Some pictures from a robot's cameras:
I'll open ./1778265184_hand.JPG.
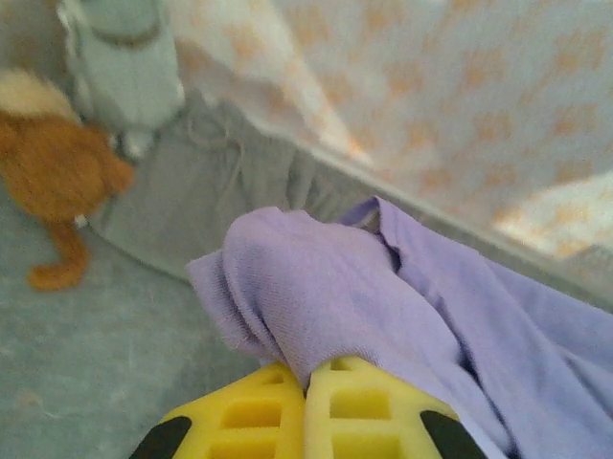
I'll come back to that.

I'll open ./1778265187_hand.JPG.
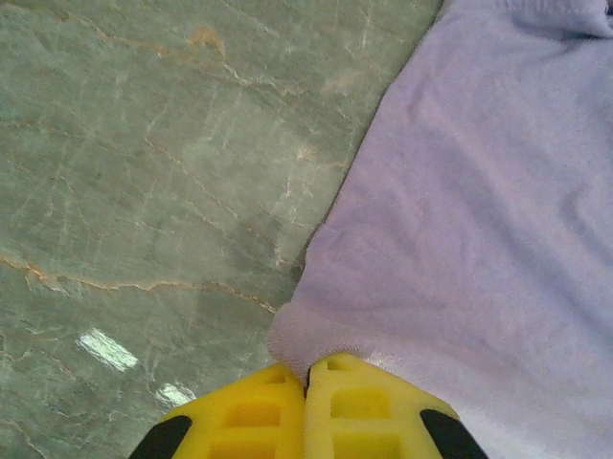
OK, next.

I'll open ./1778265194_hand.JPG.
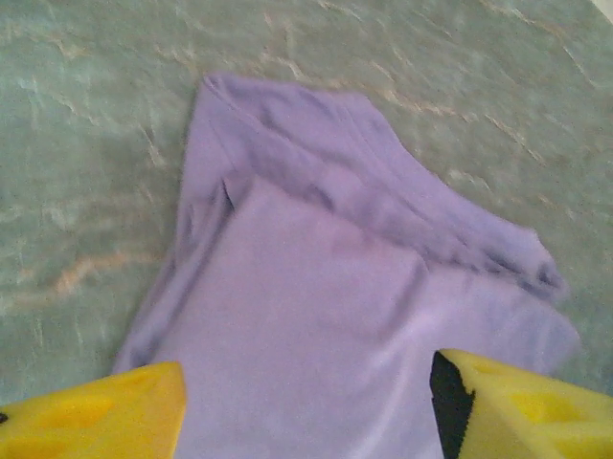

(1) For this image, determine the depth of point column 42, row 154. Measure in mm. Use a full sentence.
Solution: The distance between the camera and point column 42, row 154 comes out to 155 millimeters.
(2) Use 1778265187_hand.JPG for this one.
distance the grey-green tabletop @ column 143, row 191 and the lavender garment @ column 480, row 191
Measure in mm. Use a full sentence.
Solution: The distance from the grey-green tabletop @ column 143, row 191 to the lavender garment @ column 480, row 191 is 188 millimeters.
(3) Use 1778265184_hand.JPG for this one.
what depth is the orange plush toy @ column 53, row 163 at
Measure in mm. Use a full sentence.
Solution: Relative to the camera, the orange plush toy @ column 53, row 163 sits at a depth of 363 millimeters.
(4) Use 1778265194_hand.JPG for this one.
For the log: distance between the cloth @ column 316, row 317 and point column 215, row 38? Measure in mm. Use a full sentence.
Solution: Taking depth into account, the cloth @ column 316, row 317 and point column 215, row 38 are 139 millimeters apart.
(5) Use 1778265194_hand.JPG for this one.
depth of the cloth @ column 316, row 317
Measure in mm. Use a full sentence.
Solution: The camera is separated from the cloth @ column 316, row 317 by 183 millimeters.
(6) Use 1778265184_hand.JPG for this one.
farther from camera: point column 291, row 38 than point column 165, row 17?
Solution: yes
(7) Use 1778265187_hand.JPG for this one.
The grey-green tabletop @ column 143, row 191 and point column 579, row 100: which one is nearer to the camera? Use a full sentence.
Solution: Measured from the camera, the closer of the grey-green tabletop @ column 143, row 191 and point column 579, row 100 is the grey-green tabletop @ column 143, row 191.
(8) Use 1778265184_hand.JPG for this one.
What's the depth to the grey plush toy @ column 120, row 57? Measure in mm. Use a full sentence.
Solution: The grey plush toy @ column 120, row 57 appears at a camera distance of 412 millimeters.
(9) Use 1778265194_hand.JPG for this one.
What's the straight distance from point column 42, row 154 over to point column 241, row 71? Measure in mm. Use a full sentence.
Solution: Between point column 42, row 154 and point column 241, row 71, the distance is 94 millimeters.
